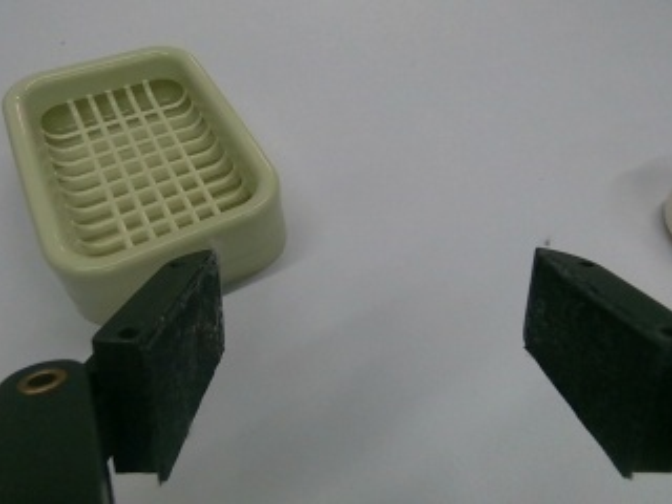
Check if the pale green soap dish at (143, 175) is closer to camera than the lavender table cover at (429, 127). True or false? true
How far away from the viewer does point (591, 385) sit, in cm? Estimated at 8.1 cm.
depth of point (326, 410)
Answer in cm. I'd say 15.3 cm.
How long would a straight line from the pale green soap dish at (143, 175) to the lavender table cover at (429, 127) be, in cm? Just about 14.7 cm.
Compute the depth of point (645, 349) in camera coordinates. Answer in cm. It's 6.9 cm away.
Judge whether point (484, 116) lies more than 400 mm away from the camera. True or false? false
